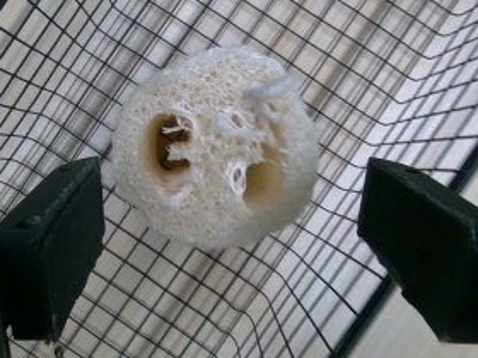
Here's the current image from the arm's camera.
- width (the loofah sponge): 0.06 meters
